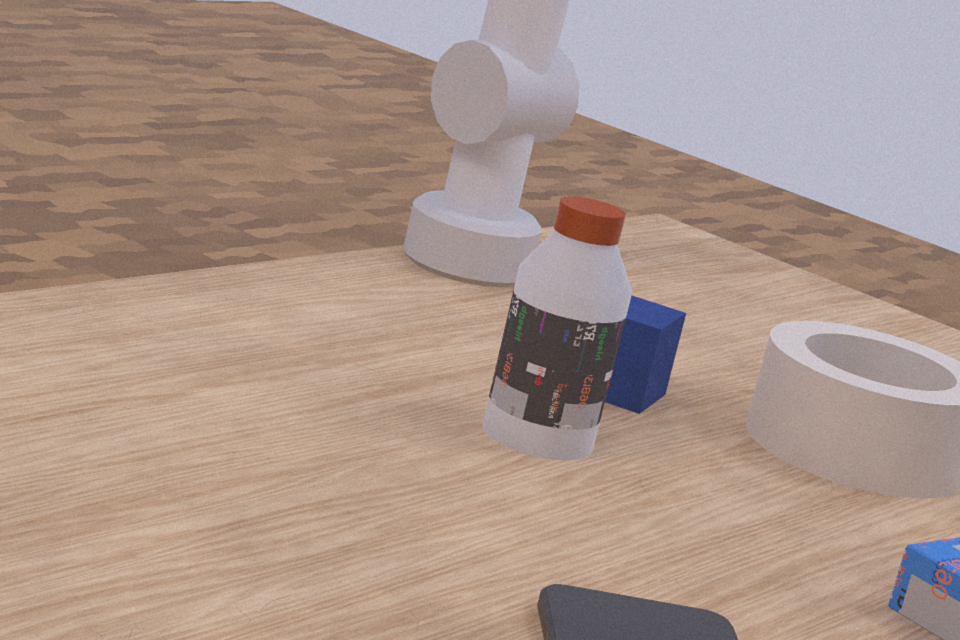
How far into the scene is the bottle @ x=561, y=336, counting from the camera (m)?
0.952
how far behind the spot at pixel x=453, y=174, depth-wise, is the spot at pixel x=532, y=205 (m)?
4.055
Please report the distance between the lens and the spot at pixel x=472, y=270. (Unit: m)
1.204
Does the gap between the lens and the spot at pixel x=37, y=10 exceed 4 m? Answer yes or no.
yes
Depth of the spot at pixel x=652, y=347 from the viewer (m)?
1.048
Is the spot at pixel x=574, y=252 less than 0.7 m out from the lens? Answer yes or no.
no
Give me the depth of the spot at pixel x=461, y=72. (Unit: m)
1.192
